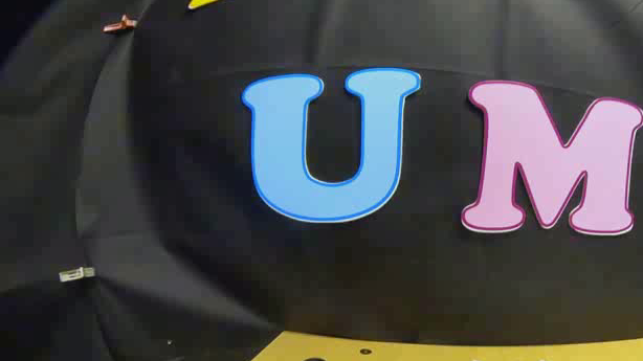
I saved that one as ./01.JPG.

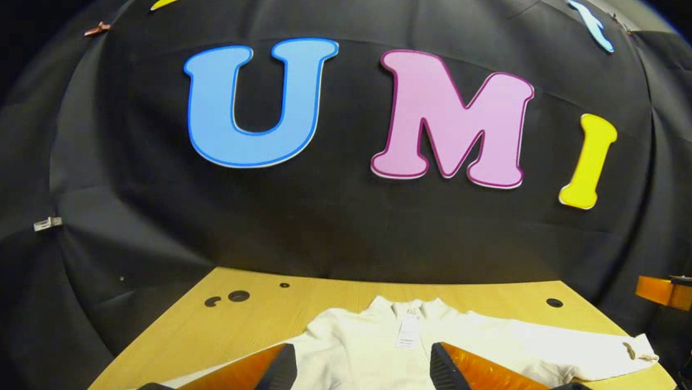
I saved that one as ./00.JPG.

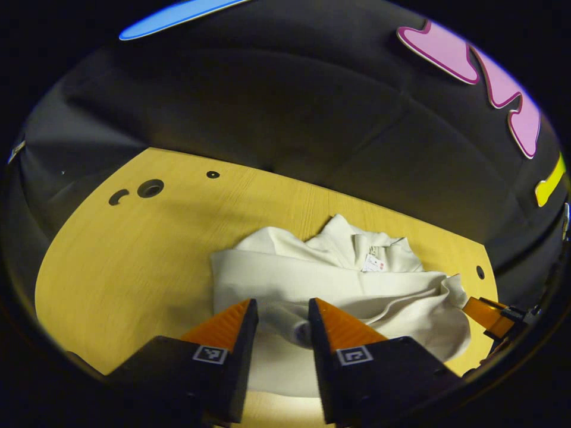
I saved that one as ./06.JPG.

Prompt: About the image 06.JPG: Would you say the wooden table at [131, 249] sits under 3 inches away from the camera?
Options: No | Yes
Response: No

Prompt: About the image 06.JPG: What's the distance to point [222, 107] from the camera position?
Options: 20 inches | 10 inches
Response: 10 inches

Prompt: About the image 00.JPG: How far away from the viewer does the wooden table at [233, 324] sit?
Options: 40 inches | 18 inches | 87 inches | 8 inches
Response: 18 inches

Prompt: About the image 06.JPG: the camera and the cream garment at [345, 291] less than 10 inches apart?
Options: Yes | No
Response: Yes

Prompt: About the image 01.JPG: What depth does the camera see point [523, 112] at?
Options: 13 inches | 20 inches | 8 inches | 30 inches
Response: 20 inches

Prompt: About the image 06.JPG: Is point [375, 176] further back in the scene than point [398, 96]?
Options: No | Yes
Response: Yes

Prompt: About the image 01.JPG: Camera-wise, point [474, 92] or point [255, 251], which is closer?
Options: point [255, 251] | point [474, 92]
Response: point [474, 92]

